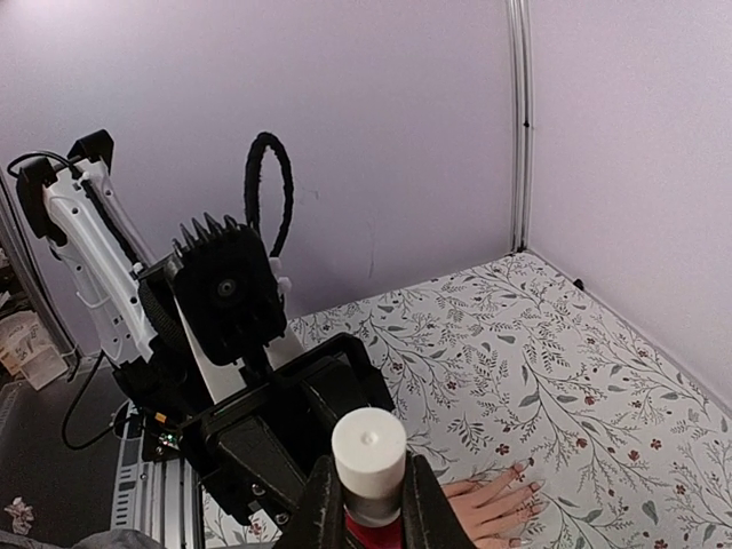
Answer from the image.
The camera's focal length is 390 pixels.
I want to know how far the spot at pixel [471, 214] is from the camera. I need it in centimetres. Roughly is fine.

80 centimetres

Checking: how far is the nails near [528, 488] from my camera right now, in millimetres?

358 millimetres

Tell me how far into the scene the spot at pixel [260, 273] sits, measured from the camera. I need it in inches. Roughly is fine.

5 inches

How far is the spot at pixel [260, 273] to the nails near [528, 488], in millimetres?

391 millimetres

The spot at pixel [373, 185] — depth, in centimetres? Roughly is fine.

71 centimetres

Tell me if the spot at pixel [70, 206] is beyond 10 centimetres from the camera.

Yep

